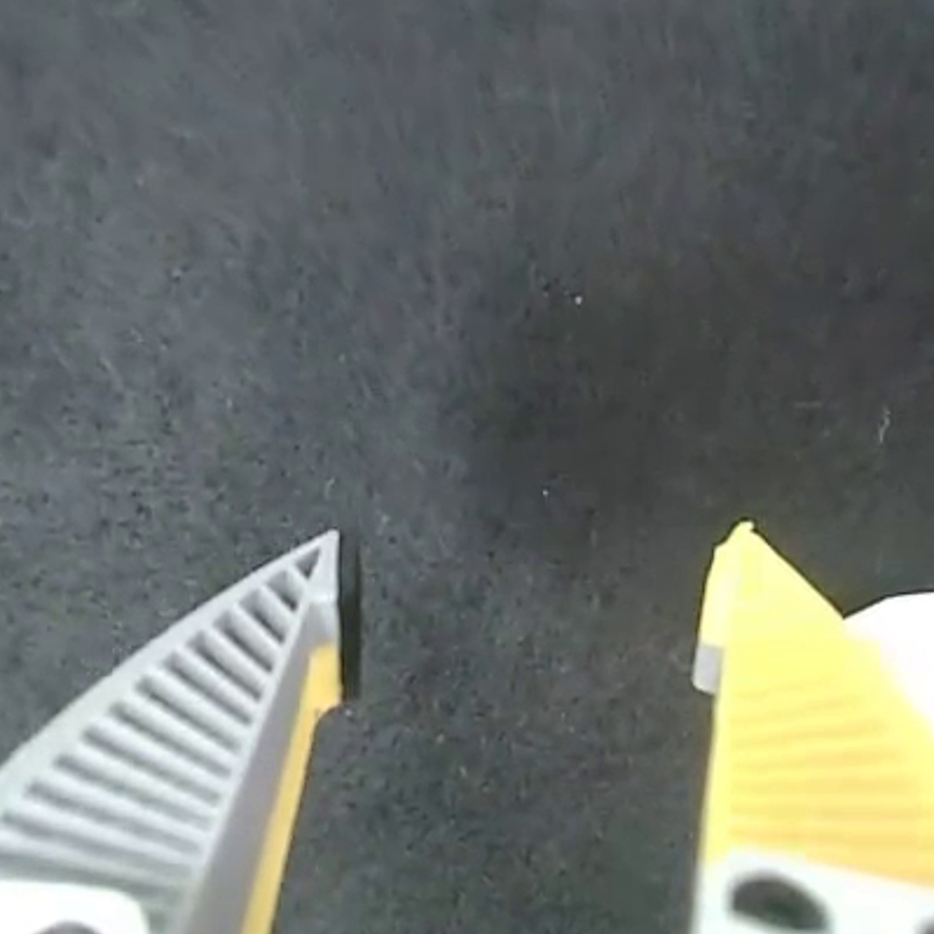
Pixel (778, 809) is 2.8 inches above the table.
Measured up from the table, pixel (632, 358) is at 0.0 inches.
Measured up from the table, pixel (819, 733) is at 2.4 inches.
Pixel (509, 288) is 0.0 inches above the table.
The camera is 5.7 inches above the table.
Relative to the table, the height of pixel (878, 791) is 2.7 inches.
